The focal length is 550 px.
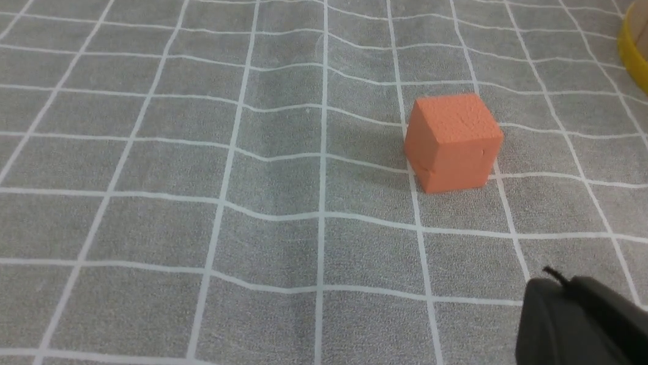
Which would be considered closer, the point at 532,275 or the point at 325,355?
the point at 325,355

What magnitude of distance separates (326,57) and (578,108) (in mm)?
163

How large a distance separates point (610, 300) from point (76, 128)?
26.6cm

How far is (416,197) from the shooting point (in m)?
0.28

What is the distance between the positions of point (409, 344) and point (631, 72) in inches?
10.96

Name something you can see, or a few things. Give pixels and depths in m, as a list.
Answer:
- orange cube [454,142]: 0.264 m

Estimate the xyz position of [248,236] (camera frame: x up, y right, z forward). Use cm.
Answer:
(-2.4, -3.4, 25.1)

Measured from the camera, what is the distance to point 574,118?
340 millimetres

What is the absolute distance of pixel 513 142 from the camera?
316mm

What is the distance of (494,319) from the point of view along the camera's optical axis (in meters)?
0.23

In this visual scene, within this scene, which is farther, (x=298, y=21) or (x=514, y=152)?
(x=298, y=21)

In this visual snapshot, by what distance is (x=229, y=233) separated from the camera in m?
0.25

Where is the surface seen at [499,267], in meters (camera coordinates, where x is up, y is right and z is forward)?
(-0.040, 0.081, 0.253)

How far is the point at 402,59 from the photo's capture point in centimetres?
36.6

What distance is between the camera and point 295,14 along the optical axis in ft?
1.26

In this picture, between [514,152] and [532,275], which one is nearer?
[532,275]

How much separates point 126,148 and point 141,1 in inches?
5.87

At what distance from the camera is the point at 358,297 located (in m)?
0.23
